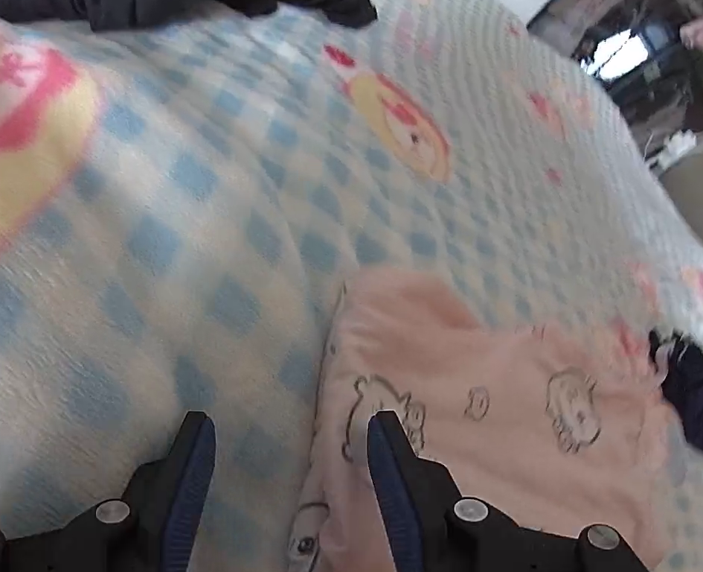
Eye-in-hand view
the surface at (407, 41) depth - 53.4 centimetres
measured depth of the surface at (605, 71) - 180.5 centimetres
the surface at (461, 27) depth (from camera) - 77.1 centimetres
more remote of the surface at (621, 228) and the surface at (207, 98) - the surface at (621, 228)
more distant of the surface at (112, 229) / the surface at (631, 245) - the surface at (631, 245)
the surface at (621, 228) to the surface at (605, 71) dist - 162.9 centimetres
